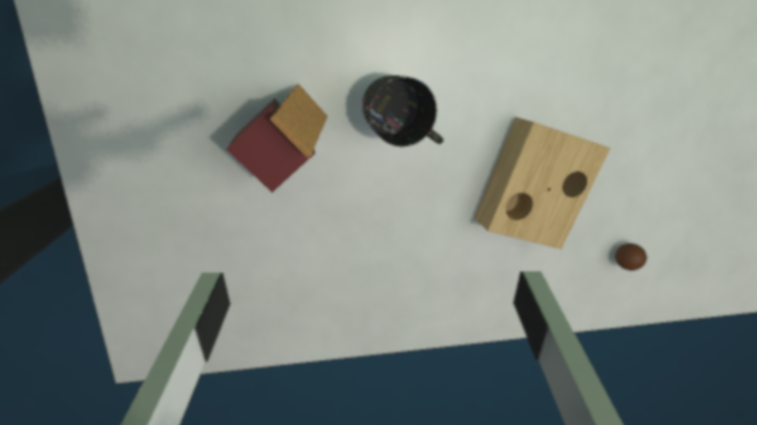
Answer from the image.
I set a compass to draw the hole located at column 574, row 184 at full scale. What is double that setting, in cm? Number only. 4
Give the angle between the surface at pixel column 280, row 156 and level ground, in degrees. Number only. 0
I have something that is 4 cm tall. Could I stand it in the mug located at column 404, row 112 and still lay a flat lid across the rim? yes
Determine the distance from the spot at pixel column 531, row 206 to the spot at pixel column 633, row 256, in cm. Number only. 20
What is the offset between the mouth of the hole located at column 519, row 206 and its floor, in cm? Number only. 4
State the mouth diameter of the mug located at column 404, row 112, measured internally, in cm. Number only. 7
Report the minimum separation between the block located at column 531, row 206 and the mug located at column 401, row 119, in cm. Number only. 10
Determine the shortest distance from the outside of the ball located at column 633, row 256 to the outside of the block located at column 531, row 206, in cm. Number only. 12
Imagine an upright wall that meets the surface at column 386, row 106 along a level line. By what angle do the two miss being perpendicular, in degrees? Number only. 0
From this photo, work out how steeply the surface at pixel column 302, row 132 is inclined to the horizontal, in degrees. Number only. 73
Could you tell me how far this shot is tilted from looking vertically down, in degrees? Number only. 23
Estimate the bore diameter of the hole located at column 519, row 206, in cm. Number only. 4
